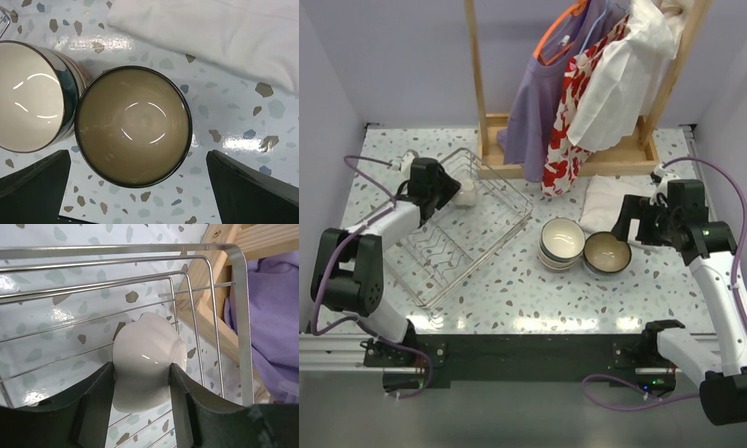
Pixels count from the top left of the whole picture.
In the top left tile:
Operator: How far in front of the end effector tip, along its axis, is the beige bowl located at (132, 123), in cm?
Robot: Approximately 10.8 cm.
